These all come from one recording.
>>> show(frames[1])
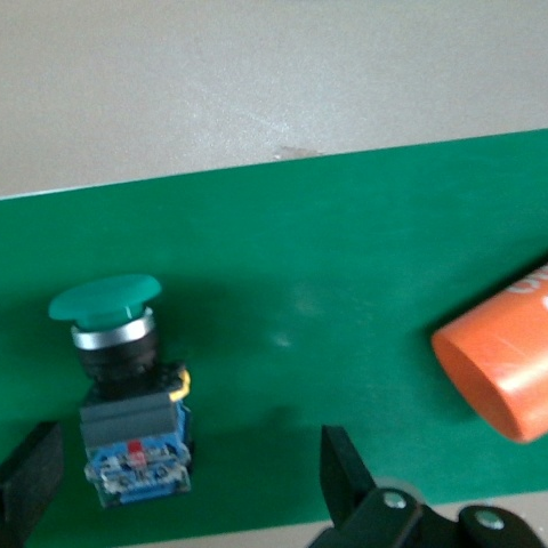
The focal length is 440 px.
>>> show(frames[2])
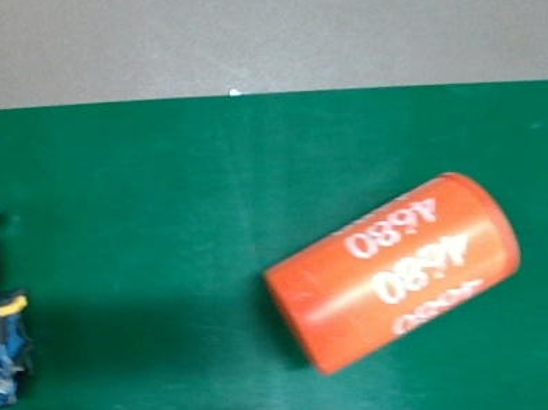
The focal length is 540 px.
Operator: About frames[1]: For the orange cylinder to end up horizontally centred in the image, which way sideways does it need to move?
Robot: left
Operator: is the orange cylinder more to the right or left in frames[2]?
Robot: right
